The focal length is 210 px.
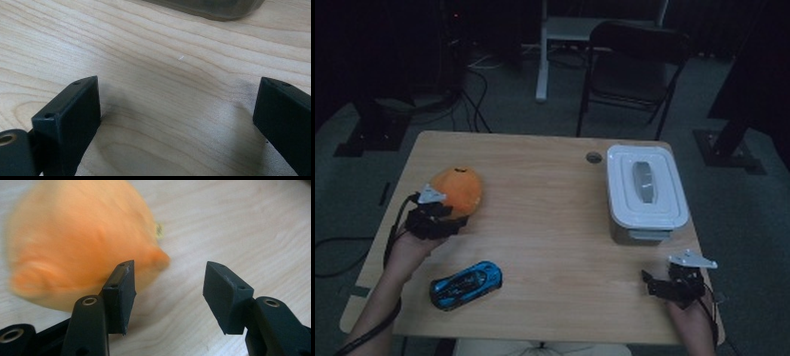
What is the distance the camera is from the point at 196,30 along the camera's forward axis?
12.8 centimetres

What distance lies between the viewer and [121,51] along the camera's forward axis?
0.399ft

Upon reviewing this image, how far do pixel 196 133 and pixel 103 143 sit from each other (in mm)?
45

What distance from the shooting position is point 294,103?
6.8 centimetres

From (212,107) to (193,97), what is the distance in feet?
0.035

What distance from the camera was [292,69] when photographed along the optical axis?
11.5 cm

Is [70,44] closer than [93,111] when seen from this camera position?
No

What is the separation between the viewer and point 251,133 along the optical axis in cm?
10.0

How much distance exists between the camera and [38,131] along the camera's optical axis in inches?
2.43

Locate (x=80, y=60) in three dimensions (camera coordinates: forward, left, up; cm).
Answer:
(11.9, 4.4, 1.6)

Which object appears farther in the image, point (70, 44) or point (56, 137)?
point (70, 44)

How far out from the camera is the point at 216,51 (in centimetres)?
12.1

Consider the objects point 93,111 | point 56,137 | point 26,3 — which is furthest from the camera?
point 26,3

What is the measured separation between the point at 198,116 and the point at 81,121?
0.056 metres

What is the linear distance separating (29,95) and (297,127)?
12.1 centimetres

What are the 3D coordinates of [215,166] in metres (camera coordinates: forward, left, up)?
(0.093, -0.027, -0.035)

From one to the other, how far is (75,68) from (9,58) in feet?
0.136

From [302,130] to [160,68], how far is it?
0.072 meters

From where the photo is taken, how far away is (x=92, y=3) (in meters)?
0.140

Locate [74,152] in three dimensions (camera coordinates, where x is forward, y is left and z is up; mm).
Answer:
(71, 27, -22)

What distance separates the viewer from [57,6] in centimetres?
13.9

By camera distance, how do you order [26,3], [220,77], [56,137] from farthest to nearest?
[26,3] > [220,77] > [56,137]
